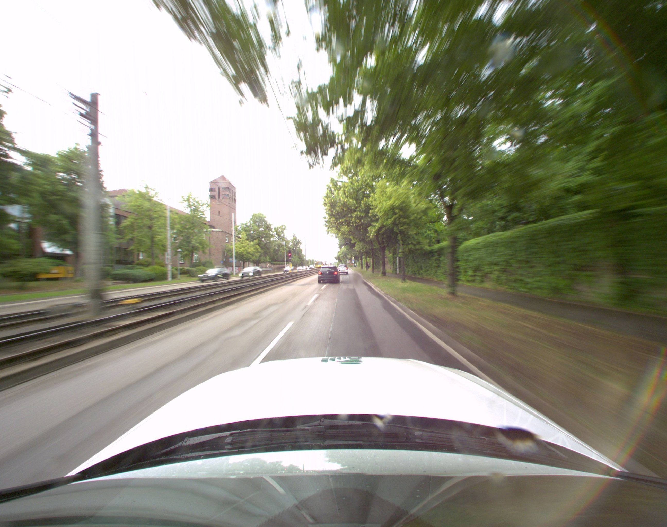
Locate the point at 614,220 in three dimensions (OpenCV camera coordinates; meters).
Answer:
(7.43, -1.11, 6.72)

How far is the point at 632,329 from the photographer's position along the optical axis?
191 inches

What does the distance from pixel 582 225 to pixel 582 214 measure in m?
0.38

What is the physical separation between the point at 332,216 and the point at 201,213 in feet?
109

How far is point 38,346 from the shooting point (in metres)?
5.18

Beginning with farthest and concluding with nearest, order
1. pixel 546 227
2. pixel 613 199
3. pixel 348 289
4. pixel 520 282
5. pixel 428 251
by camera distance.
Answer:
pixel 428 251
pixel 348 289
pixel 520 282
pixel 546 227
pixel 613 199

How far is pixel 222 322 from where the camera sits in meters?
6.81

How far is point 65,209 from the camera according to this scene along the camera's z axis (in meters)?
22.3

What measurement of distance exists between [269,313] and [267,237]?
59.6 m

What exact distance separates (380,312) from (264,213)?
63810 millimetres

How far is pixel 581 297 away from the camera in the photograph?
25.3 ft

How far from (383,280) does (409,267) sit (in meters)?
9.61

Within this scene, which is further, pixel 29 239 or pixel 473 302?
pixel 29 239

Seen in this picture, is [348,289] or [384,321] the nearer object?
[384,321]

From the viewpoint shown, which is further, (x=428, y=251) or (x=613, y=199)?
(x=428, y=251)

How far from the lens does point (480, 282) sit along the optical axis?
13.2 metres

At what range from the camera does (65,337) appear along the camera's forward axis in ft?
19.3

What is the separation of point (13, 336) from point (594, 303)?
14.8m

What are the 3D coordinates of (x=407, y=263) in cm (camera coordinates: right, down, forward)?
(730, 12, 2623)

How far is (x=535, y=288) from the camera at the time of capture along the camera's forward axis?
9466mm

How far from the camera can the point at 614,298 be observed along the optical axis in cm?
654

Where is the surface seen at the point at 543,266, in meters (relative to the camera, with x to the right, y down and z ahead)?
(7.53, 0.15, 9.15)

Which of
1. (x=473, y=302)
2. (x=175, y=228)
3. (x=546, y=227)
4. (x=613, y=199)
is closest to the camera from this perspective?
(x=613, y=199)
